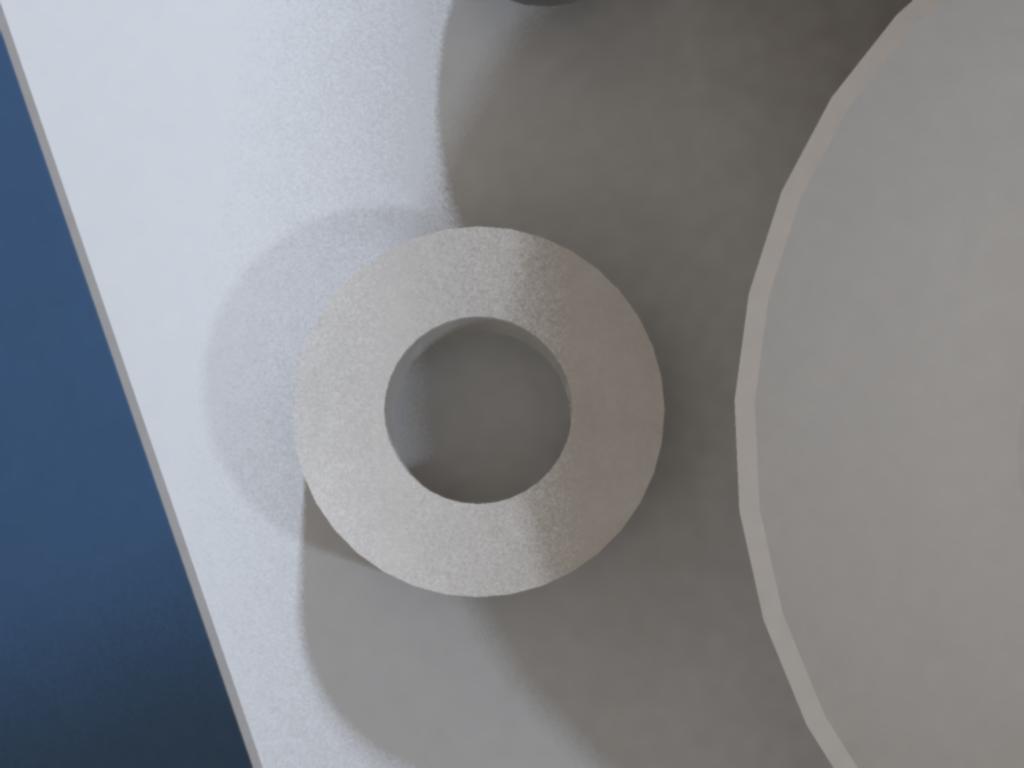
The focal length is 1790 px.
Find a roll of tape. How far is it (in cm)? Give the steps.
Position in the image: (435, 310)
Edge pixels: (347, 542), (608, 281)
Apparent size = sqrt((608 - 347)^2 + (542 - 281)^2) = 369 px
True size ≈ 6.3 cm
Depth = focal length * true size / apparent size = 1790 * 6.3 / 369 = 30.6 cm
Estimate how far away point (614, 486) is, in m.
0.301
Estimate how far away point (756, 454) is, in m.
0.266
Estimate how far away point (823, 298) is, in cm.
29.0
